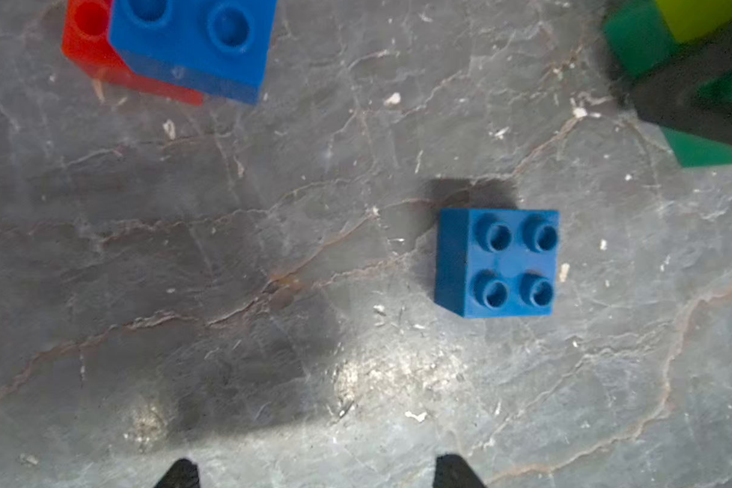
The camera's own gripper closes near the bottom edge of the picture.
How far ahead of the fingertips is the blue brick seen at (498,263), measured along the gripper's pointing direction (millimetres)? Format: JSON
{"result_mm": 49}
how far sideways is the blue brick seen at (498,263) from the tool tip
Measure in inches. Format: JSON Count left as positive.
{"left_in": -2.3}
